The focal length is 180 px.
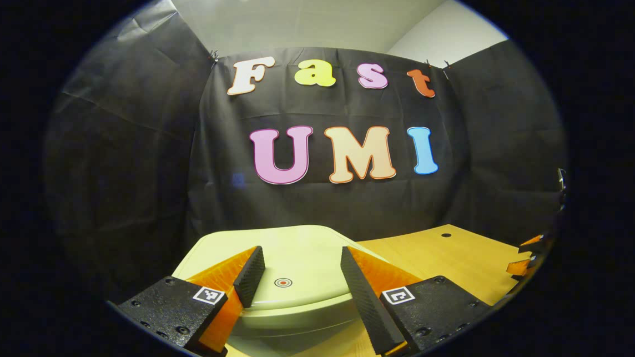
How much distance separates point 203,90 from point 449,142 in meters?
1.448

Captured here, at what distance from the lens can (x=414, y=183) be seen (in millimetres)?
782

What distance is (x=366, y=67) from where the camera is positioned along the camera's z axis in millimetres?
841

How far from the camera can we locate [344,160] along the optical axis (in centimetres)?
75.8

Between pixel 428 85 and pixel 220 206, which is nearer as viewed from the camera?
pixel 220 206

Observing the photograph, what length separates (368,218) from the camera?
2.496ft

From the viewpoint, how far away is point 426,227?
2.555 feet

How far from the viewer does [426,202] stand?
0.780 m

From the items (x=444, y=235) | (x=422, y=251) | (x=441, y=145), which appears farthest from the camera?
(x=441, y=145)

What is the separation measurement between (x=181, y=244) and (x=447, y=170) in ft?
4.577

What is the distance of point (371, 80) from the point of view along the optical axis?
32.62 inches

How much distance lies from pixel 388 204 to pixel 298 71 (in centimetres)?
91.5

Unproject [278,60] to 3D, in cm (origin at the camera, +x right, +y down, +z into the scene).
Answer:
(-21.5, -80.2, 81.1)

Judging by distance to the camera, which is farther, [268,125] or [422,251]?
[268,125]

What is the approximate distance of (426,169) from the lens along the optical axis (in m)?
0.786

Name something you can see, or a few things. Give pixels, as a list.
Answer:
- closed bin lid [292,249]

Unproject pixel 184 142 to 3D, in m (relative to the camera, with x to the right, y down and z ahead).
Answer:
(-0.605, -0.181, 0.623)

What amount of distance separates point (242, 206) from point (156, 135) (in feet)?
1.637
